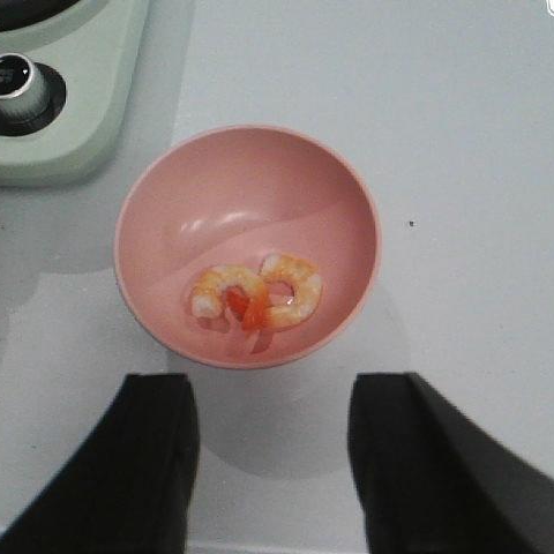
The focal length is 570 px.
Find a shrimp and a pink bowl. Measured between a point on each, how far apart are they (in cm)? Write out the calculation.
Shrimp: pixel (284, 268), depth ≈ 32.7 cm
Pink bowl: pixel (238, 195), depth ≈ 33.8 cm
Gap in the image plane ≈ 5.1 cm
Depth gap = 33.8 − 32.7 = 1.1 cm
Distance = √(gap in the image plane² + depth gap²) = √(5.1² + 1.1²) = 5.2 cm
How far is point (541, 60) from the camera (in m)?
0.397
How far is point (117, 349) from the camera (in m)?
0.330
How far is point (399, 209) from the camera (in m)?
0.357
